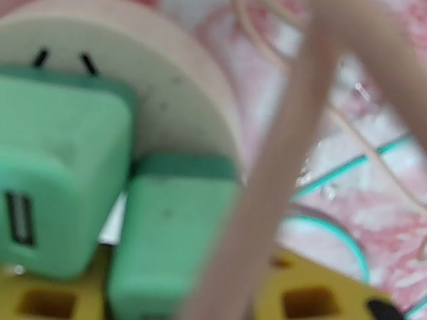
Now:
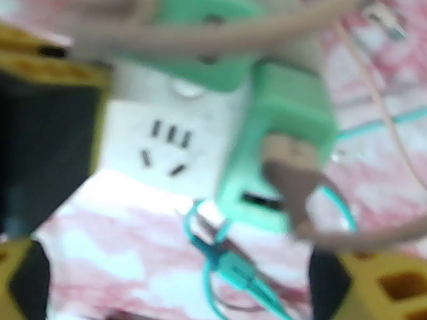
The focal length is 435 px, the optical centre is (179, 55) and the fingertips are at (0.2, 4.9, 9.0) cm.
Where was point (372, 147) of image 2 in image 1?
[367, 173]
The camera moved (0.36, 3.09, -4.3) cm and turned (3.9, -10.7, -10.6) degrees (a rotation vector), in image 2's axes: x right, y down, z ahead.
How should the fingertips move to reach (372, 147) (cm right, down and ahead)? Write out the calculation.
In image 1: (367, 173)
Lens distortion: small
Without the rotation = (367, 173) rotated by (-3.9, 10.7, 10.6) degrees = (447, 265)
Parallax in y = 265 − 147 = 118 px
Pixels from centre = 265 − 55 = 210 px
Depth = (focal length × move down − pixels from centre × move ahead) ÷ parallax = (435 × 3.09 − 210 × (-4.3)) ÷ 118 = (1344.15 − (-903)) ÷ 118 = 2247.15 ÷ 118 = 19.0 cm
Right of the camera ≈ 9.3 cm
Down from the camera ≈ 4.4 cm
Offset = (right, down, depth) − fingertips = (9.3, 4.4, 19.0) − (0.2, 4.9, 9.0) = (9.1, -0.5, 10.0) cm
Between the fingers? no
